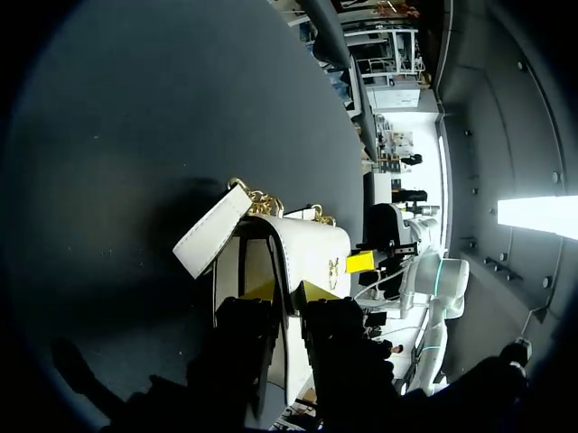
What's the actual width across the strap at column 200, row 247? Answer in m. 0.016 m
